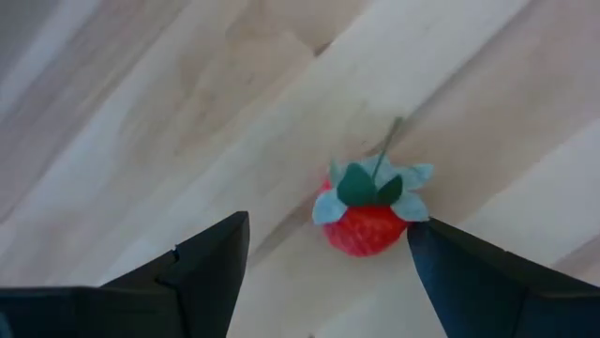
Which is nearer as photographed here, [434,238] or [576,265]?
[434,238]

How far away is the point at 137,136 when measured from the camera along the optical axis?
121mm

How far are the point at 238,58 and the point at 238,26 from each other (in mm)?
11

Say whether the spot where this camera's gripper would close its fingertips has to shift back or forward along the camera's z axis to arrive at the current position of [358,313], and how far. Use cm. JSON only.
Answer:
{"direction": "forward", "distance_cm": 3.2}

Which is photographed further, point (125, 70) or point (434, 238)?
point (125, 70)

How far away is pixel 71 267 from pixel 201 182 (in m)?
0.076

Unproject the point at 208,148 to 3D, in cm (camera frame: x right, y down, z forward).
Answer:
(-3.8, -0.9, 12.1)

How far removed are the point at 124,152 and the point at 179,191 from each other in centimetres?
2.7

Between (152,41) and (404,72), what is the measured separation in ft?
0.308

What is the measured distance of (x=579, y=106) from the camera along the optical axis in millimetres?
114

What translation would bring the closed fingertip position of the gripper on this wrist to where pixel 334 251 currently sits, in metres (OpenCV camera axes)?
(0.004, 0.015, 0.023)

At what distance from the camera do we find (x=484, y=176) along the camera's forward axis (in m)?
0.123

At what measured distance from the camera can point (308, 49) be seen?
0.363 ft

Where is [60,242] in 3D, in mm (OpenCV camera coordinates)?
(-108, 31, 134)

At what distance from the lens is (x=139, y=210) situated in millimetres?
129

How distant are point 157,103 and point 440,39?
0.355 feet

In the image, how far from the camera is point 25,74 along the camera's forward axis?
11.5 centimetres

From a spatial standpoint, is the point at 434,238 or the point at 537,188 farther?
the point at 537,188

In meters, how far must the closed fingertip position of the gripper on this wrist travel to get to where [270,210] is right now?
0.030

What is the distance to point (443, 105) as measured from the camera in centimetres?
11.5

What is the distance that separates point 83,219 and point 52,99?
0.167 ft

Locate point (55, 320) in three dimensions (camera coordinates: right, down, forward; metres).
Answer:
(-0.029, 0.017, 0.035)

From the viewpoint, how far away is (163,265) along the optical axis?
66 millimetres

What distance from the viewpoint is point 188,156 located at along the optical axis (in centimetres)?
12.2

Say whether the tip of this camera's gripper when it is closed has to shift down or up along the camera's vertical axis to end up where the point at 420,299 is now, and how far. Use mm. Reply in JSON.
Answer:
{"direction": "down", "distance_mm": 39}
